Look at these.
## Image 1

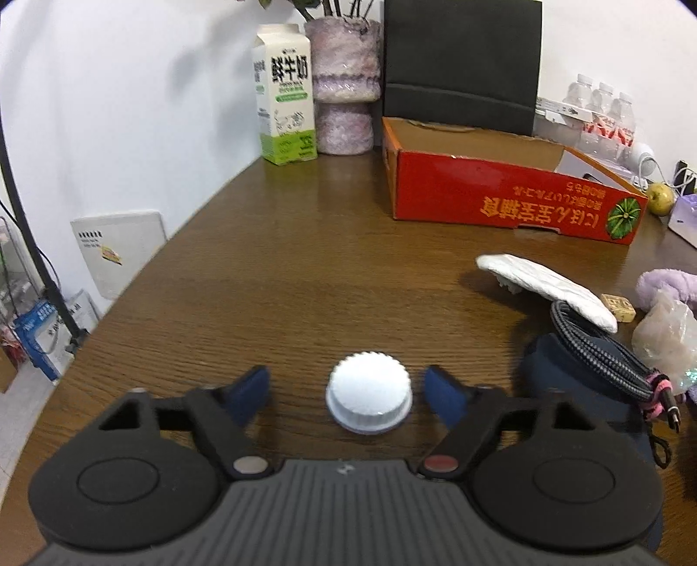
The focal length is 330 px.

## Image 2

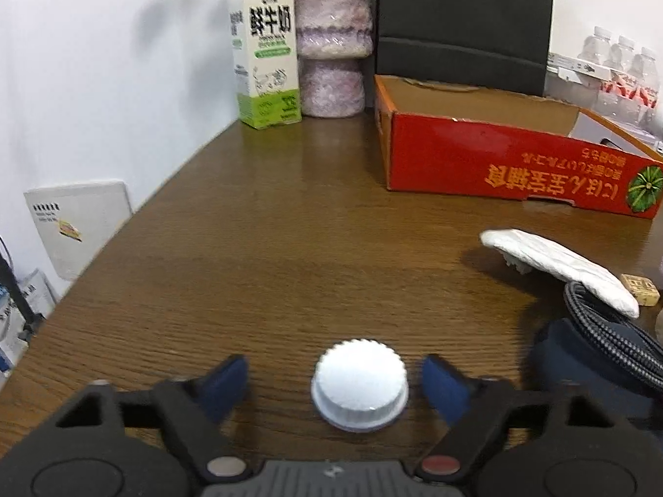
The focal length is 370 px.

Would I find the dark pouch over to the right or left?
right
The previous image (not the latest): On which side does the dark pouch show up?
right
